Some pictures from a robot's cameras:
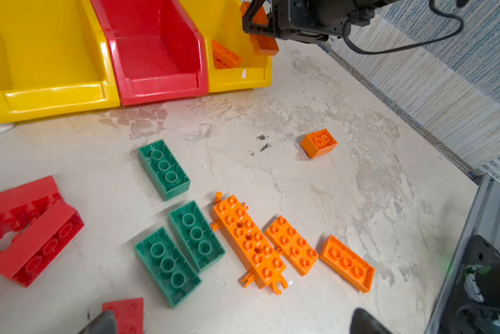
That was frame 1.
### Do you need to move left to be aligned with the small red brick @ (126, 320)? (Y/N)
Y

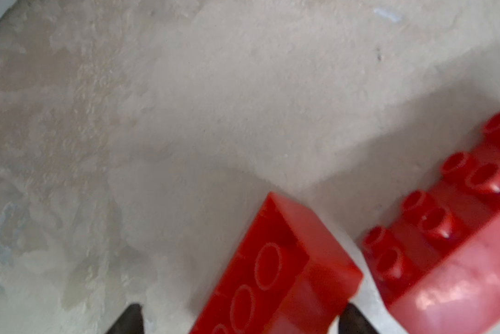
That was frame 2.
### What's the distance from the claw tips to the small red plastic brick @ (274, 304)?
approximately 1.6 cm

